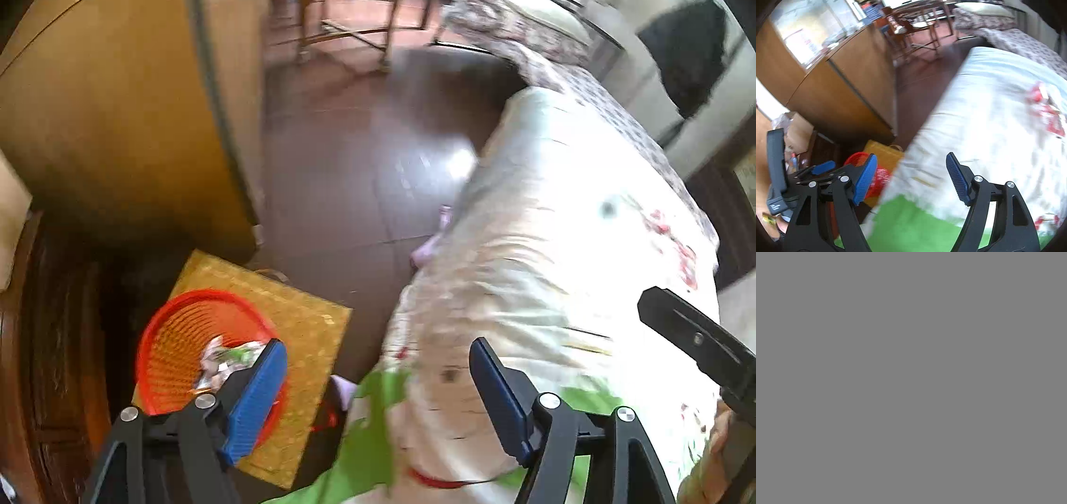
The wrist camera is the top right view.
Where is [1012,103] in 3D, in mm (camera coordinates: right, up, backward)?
(201, 40, -173)

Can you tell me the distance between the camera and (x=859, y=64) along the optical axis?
55.6 cm

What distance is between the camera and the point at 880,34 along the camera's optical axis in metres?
1.106

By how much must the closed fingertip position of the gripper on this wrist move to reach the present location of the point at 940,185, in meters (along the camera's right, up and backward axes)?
(0.036, -0.045, -0.010)

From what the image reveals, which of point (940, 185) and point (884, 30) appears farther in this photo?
point (884, 30)

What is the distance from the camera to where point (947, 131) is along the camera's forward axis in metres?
0.199

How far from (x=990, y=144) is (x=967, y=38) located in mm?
1923

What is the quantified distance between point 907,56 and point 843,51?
1.247 meters

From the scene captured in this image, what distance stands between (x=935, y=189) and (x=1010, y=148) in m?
0.134

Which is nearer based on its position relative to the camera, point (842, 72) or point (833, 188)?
point (833, 188)

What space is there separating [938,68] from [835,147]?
118.4 cm

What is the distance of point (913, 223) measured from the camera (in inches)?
4.11

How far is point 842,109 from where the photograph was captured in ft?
1.880

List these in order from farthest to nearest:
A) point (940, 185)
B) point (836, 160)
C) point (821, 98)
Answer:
point (836, 160), point (821, 98), point (940, 185)

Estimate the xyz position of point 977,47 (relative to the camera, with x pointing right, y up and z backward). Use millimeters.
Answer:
(237, 276, -317)

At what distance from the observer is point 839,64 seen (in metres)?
0.393

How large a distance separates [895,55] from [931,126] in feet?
6.093

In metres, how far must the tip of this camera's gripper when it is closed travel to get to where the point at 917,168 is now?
0.057

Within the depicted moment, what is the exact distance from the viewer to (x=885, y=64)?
40.69 inches

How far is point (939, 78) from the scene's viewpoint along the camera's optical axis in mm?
1039

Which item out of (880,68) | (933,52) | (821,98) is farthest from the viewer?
(933,52)

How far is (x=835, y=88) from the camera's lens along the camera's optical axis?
45.5 cm

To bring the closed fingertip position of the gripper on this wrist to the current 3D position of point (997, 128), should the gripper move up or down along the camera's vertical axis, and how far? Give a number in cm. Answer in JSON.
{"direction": "up", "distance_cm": 2.9}

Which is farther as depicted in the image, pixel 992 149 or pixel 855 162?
pixel 855 162

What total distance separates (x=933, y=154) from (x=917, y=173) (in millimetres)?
40

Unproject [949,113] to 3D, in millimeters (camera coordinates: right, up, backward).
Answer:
(72, 19, -217)

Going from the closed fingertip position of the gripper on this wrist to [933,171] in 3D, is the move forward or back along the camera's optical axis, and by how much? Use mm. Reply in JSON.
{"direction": "forward", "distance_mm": 31}
